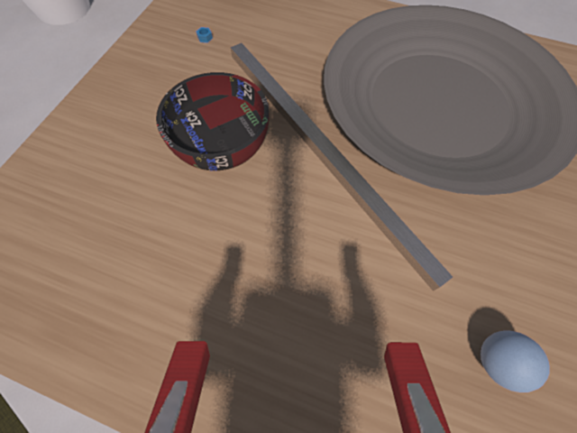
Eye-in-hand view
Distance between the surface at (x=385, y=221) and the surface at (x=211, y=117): 158 mm
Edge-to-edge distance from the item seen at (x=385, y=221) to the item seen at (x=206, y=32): 31 mm
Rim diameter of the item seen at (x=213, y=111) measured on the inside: 76 mm
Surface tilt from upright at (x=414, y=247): 90°
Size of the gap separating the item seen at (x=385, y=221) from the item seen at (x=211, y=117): 12 mm
